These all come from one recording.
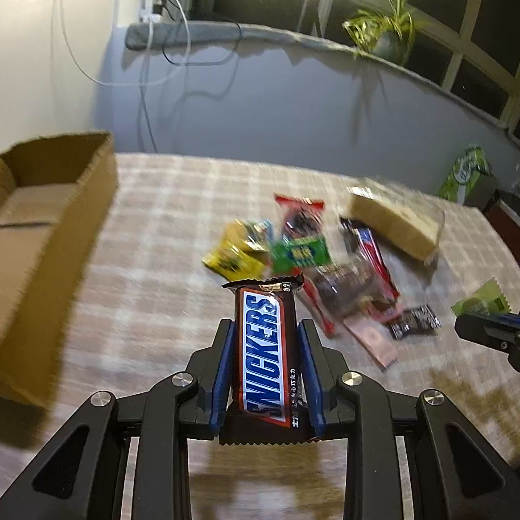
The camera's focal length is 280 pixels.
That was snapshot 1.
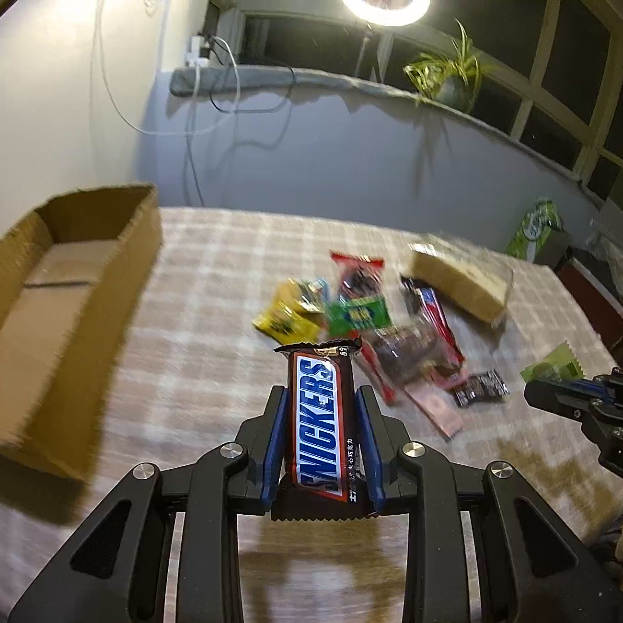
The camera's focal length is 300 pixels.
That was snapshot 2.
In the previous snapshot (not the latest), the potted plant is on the right.
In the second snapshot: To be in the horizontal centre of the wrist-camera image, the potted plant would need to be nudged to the left.
